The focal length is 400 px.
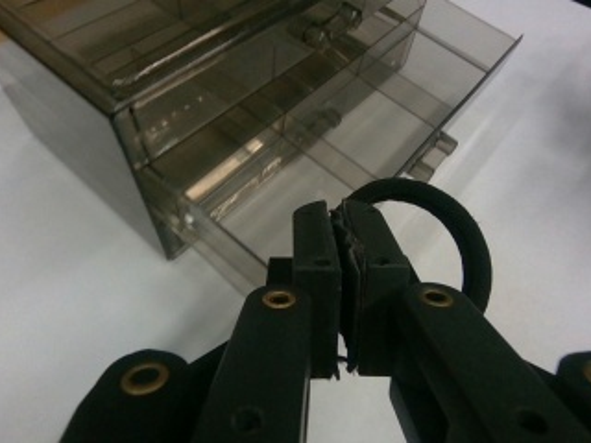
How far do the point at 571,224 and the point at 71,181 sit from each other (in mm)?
306

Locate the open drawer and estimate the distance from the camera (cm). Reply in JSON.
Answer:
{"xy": [337, 128], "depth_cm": 27.5}

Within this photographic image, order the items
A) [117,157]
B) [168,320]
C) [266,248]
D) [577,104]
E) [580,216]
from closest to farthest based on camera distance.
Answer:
[117,157], [168,320], [266,248], [580,216], [577,104]

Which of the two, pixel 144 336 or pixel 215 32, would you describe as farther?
pixel 144 336

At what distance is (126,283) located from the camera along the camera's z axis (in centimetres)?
20.6

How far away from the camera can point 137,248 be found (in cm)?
21.7

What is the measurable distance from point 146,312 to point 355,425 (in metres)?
0.113

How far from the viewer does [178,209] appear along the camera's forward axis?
17.1cm

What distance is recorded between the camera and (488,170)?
0.875 ft

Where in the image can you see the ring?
(462,224)

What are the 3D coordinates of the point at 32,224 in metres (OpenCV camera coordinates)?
(-0.144, 0.002, 0.219)

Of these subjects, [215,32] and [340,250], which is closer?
[340,250]

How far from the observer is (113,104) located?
0.419 feet

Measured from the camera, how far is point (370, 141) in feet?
0.892

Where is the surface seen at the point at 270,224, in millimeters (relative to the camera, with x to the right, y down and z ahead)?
(-14, 2, 231)

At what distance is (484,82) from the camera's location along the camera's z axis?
22.4 centimetres

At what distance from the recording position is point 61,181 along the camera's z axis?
0.769 ft

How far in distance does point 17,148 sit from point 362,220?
245 mm

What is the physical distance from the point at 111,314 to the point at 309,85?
0.155 m
